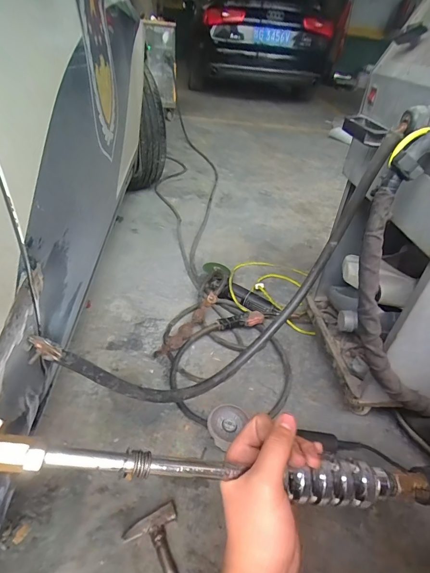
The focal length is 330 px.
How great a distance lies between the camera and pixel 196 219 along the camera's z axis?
1540 mm

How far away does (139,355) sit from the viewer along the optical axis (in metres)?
0.927

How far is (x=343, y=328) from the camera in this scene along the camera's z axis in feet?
2.673

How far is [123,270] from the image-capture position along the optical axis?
3.970 ft

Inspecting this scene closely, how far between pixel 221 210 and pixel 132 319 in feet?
2.763

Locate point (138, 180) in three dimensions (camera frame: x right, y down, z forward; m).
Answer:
(-0.334, -0.464, 1.442)

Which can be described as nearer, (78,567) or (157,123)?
(78,567)

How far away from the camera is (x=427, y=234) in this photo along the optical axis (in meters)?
0.523

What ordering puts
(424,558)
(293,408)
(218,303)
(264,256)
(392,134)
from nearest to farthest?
(392,134) → (424,558) → (293,408) → (218,303) → (264,256)

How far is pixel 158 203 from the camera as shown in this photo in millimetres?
1649

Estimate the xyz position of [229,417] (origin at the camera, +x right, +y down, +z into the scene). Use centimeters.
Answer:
(3.0, 27.8, 70.2)

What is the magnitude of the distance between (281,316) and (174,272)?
0.651m

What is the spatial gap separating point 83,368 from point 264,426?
24.9 centimetres

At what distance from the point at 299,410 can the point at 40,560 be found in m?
0.596

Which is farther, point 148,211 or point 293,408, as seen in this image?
point 148,211

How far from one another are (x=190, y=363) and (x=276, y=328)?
33.5 cm

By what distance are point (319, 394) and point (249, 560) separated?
2.189ft

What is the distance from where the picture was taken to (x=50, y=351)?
388mm

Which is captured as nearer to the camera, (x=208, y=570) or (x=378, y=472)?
(x=378, y=472)

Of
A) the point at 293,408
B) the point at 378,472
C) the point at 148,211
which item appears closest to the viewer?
the point at 378,472

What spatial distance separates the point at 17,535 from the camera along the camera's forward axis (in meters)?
0.587

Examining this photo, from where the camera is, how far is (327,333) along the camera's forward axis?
0.891 metres

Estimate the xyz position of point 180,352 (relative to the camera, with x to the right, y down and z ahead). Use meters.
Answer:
(-0.096, 0.181, 0.908)
